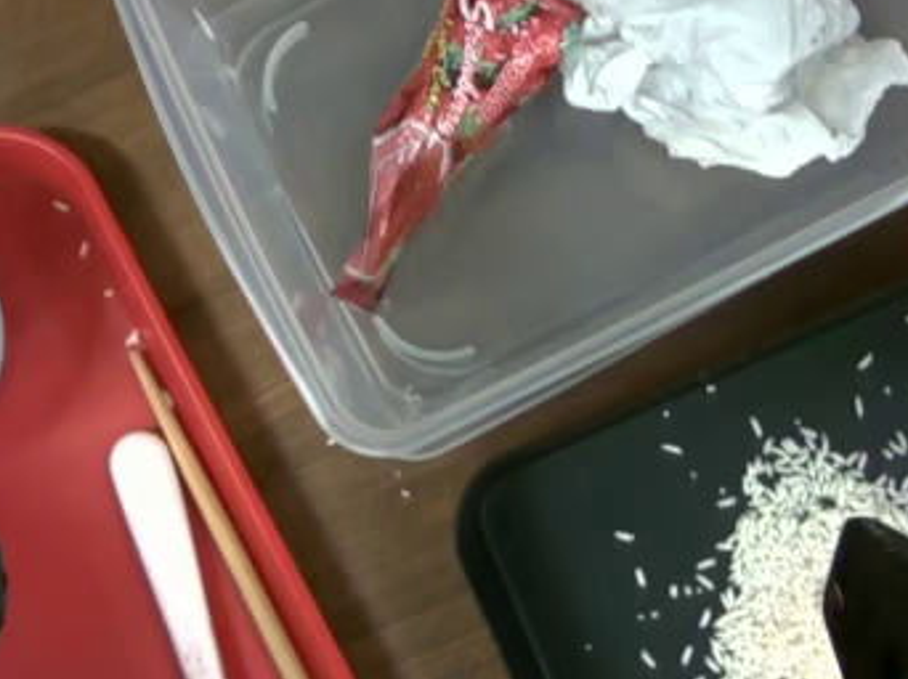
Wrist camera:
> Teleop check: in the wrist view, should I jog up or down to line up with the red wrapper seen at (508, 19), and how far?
up: 1.4 centimetres
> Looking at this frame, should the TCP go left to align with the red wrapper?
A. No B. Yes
A
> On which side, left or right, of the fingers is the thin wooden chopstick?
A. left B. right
A
